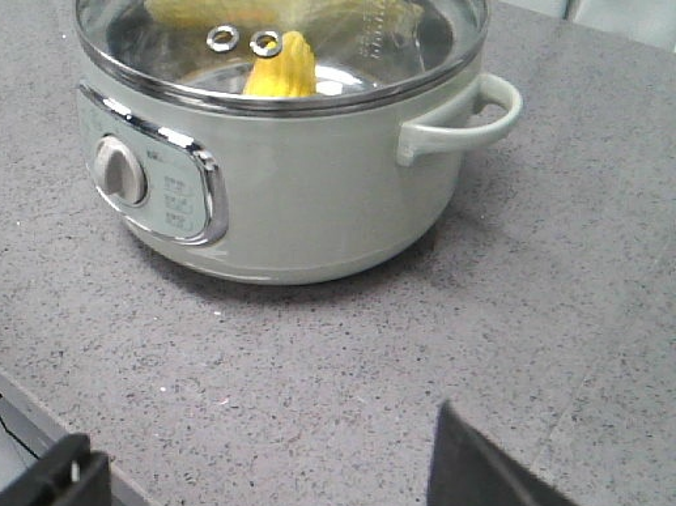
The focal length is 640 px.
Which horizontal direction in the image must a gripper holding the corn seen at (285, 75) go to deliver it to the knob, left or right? left
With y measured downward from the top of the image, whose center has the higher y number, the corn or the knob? the knob
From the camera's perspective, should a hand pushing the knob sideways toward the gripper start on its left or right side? left
